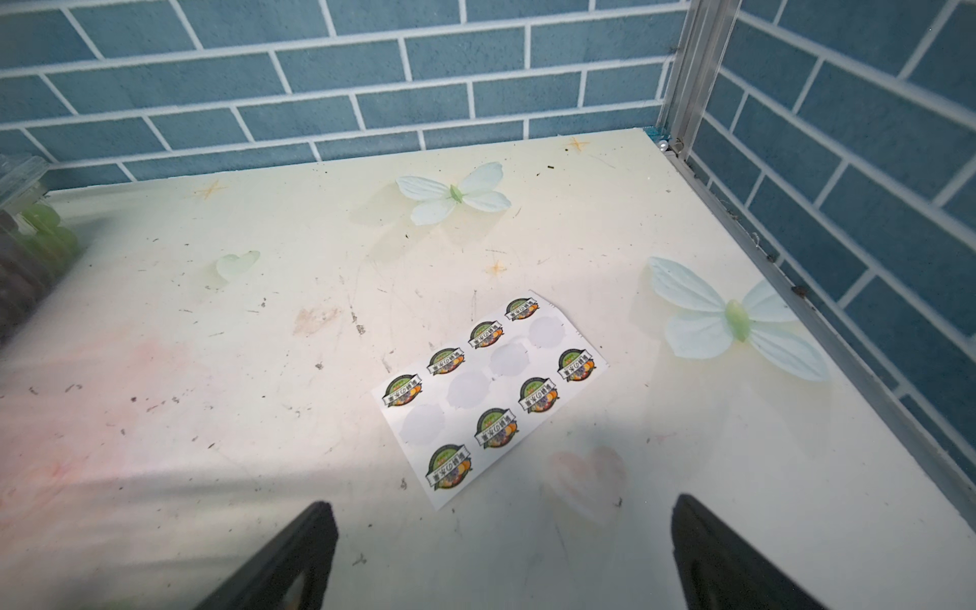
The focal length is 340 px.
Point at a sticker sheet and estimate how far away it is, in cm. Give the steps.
Pixel: (491, 395)
Opposite edges: (403, 451), (572, 322)
Size in the image = sqrt((572 - 403)^2 + (451 - 322)^2) = 213 px
Real size: about 12.4 cm
Distance = focal length * real size / size in the image = 340 * 12.4 / 213 = 19.8 cm
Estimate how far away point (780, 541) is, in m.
0.147
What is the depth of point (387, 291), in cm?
25.0
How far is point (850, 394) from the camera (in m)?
0.189
